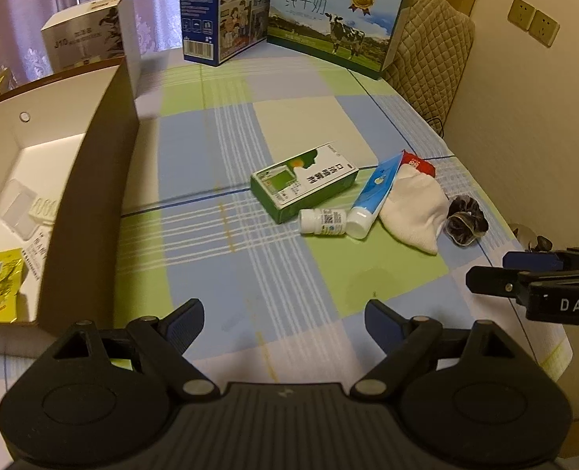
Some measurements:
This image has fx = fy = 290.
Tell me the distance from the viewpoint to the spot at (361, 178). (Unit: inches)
Close to 14.3 in.

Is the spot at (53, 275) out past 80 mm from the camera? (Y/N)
Y

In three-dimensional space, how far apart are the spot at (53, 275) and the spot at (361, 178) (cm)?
That's roughly 34.2 cm.

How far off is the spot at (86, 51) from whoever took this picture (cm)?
The depth is 29.6 cm.

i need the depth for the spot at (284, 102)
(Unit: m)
0.436 m or so.

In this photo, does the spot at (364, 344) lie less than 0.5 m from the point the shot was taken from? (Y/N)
Y

